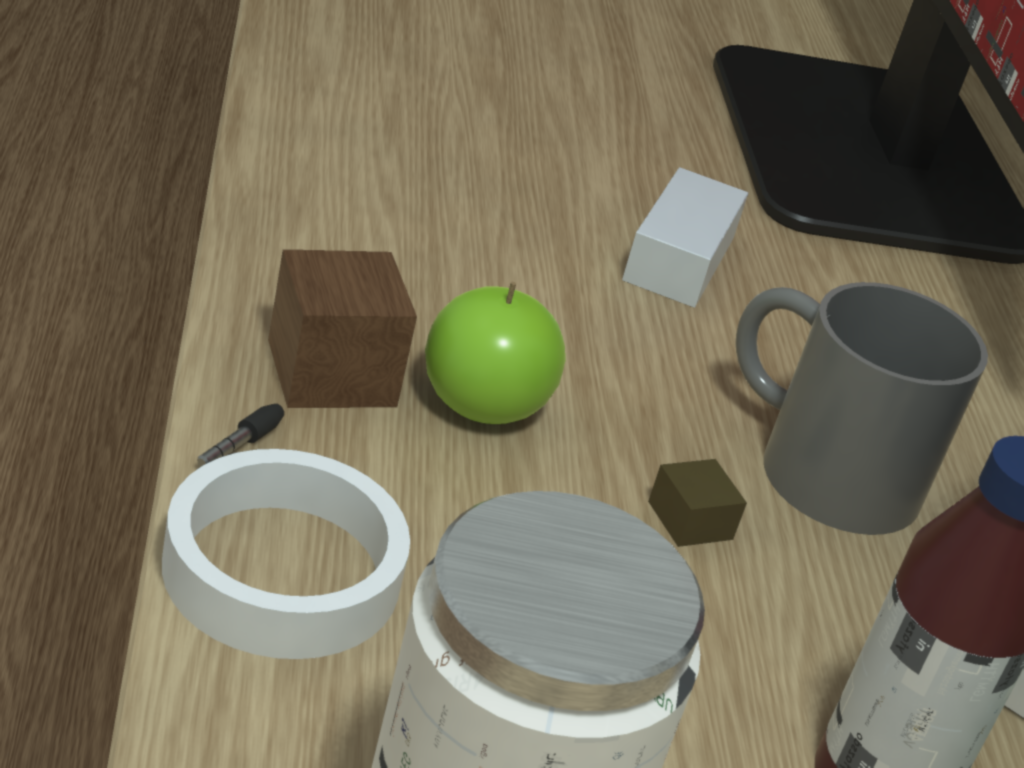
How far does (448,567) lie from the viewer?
20.65 inches

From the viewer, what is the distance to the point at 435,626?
52.6 centimetres

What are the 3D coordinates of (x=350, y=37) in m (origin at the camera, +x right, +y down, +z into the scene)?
(-0.098, -0.210, 1.083)

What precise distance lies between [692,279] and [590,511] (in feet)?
1.211

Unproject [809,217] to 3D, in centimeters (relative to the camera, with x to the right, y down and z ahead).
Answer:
(16.6, -9.3, 100.1)

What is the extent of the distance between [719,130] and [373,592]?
1.683ft

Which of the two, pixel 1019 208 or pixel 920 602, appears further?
pixel 1019 208

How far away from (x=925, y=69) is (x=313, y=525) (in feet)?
1.674

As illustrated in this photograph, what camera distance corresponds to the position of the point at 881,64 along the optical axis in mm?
1220

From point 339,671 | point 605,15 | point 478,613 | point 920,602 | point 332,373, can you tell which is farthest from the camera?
point 605,15

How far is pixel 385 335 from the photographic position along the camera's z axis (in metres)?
0.772

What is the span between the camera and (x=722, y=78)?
3.705ft

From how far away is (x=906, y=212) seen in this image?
1031 millimetres

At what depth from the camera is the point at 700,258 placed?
902mm

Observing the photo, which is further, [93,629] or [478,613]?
[93,629]

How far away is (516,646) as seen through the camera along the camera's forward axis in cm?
50.4

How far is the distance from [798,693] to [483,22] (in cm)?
57.4
